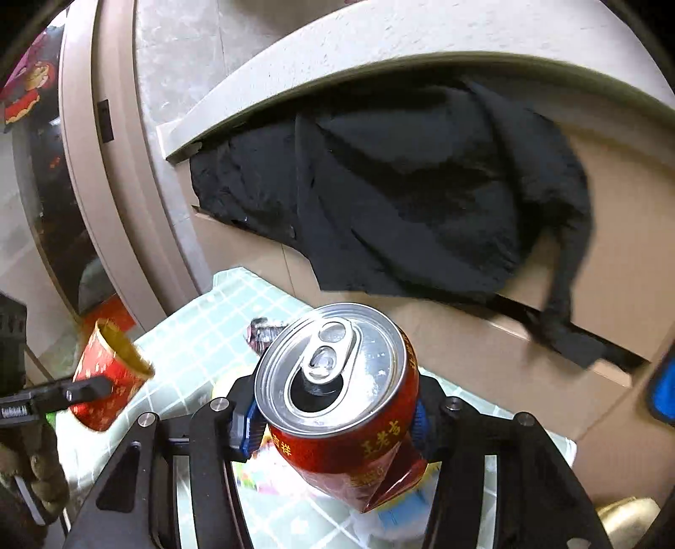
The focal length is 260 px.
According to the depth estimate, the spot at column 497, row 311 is 18.1 cm from the camera.
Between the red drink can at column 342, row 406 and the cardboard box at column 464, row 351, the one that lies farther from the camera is the cardboard box.
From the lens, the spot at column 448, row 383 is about 24.1 cm away.
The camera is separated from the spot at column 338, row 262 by 22.8 cm.
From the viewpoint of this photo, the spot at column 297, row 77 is 15.6 cm away.
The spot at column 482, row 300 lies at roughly 16.8 cm from the camera.
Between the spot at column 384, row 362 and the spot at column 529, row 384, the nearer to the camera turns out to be the spot at column 384, row 362.
